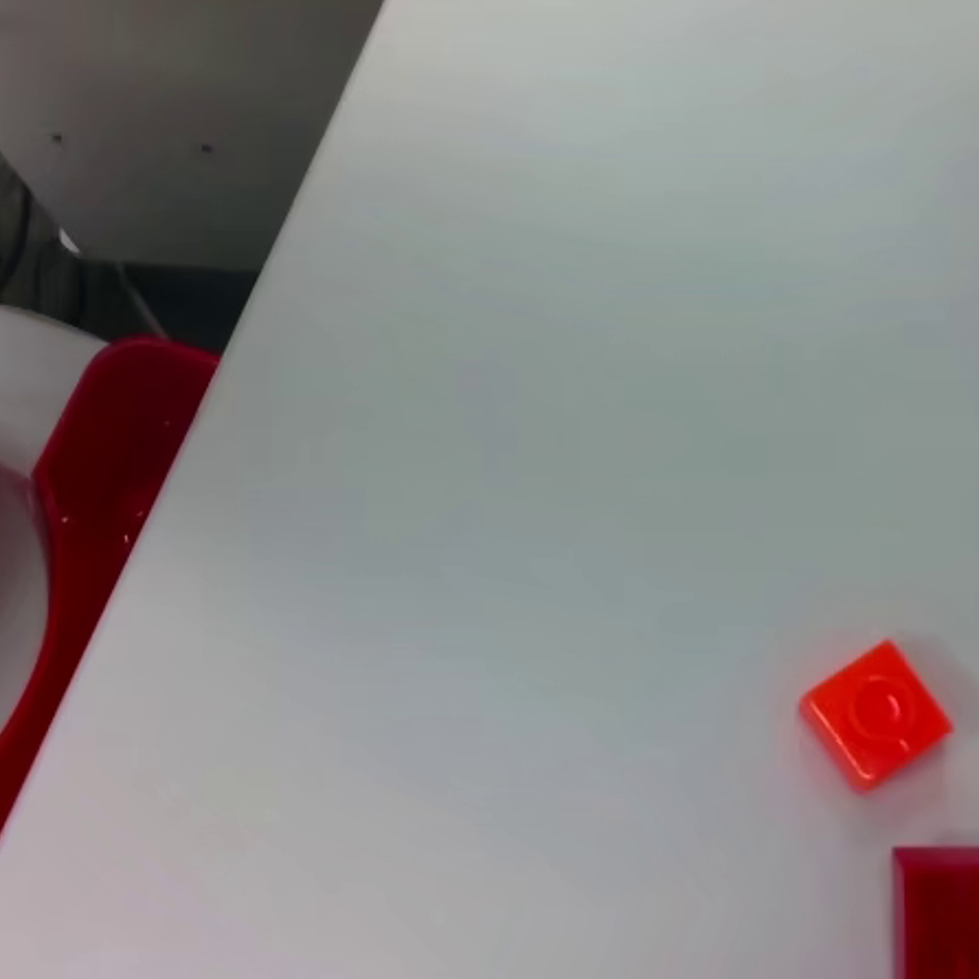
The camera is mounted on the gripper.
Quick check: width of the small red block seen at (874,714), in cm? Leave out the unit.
1.5
